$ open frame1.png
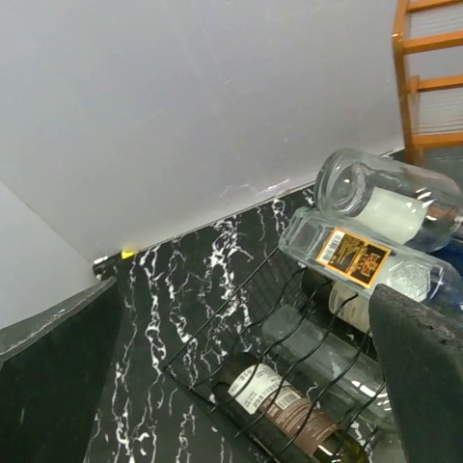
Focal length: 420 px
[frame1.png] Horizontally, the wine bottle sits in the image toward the right.
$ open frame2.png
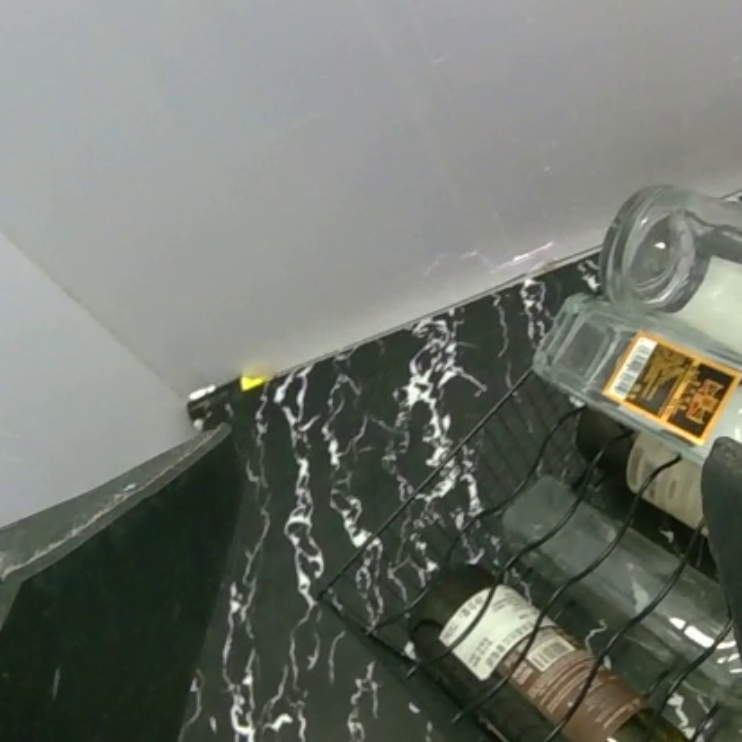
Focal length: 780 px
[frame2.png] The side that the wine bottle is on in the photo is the right.
